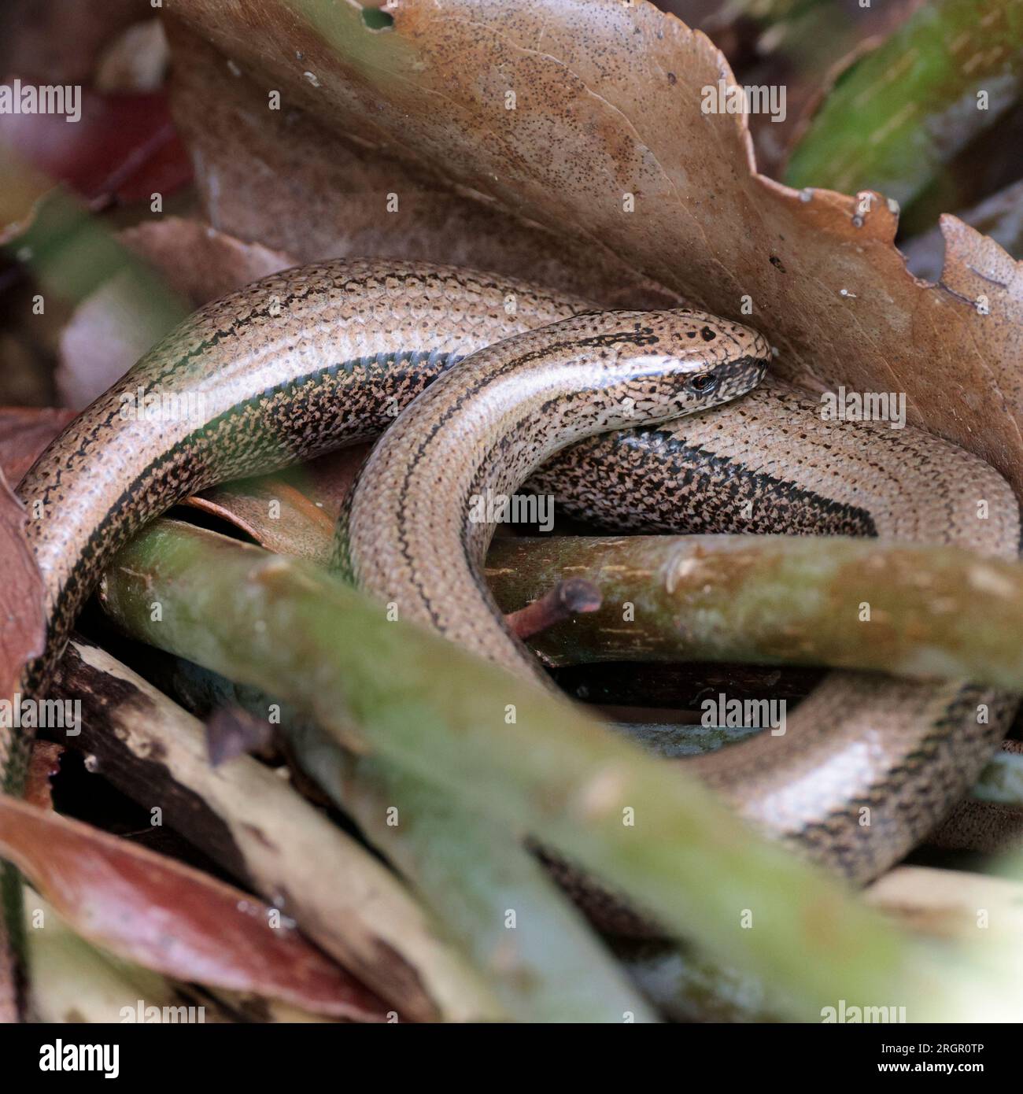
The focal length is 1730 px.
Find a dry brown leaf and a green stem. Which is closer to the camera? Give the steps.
Dry brown leaf: at (355, 194), depth ≈ 24.8 cm
Green stem: at (515, 763), depth ≈ 15.8 cm
Compare the depths: 15.8 < 24.8
Answer: green stem
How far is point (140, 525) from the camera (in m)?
0.217
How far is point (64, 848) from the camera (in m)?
0.177
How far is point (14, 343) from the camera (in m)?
0.264
